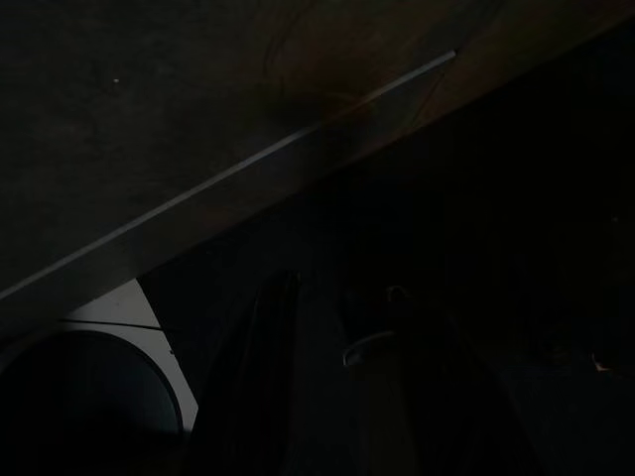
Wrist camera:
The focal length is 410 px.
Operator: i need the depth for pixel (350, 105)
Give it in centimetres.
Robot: 31.3 cm
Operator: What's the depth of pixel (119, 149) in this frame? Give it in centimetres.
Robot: 18.9 cm
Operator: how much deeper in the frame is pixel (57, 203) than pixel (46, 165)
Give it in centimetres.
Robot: 4.0 cm
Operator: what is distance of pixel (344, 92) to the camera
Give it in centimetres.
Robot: 27.7 cm
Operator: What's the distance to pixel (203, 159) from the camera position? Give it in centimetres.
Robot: 26.0 cm
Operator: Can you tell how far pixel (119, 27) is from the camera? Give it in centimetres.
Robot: 12.1 cm
